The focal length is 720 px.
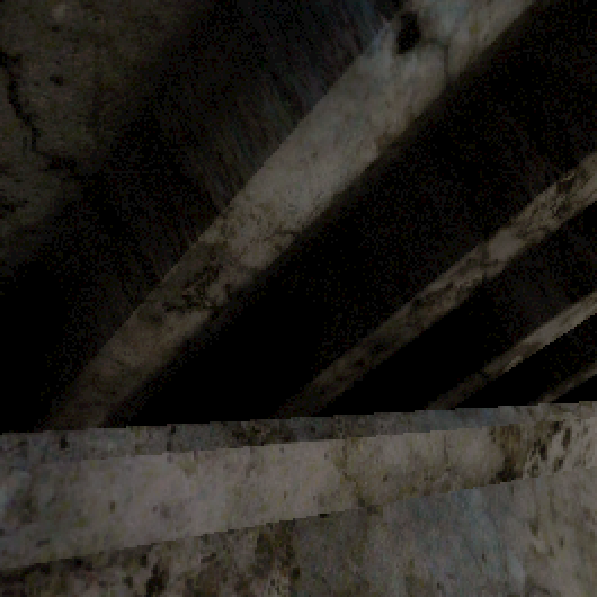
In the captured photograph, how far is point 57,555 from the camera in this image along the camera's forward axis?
0.76 metres

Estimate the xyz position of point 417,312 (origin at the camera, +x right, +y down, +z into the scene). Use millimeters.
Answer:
(199, 13, 1357)

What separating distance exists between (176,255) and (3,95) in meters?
0.29

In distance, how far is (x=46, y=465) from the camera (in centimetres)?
73

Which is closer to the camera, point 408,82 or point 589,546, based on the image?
point 408,82

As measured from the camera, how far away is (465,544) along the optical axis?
1295 millimetres

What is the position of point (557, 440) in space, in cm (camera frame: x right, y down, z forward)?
(47, 25, 155)

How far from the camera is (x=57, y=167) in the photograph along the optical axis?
893 mm

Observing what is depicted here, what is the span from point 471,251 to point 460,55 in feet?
1.60

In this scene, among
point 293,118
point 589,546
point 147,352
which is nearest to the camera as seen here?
point 293,118

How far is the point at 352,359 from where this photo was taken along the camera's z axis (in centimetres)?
143

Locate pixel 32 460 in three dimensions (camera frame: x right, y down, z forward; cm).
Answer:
(-27, 16, 72)

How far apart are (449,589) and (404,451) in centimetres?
23

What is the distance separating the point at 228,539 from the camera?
0.94 m

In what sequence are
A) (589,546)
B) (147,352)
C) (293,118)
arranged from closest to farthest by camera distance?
(293,118)
(147,352)
(589,546)

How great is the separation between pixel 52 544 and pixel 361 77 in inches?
22.8

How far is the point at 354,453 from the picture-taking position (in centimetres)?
109

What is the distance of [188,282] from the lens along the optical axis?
3.11 feet

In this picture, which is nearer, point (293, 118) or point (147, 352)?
point (293, 118)

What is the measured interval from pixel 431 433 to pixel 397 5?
731 millimetres

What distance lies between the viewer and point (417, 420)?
1.22 metres

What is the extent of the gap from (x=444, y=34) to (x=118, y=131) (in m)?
0.41
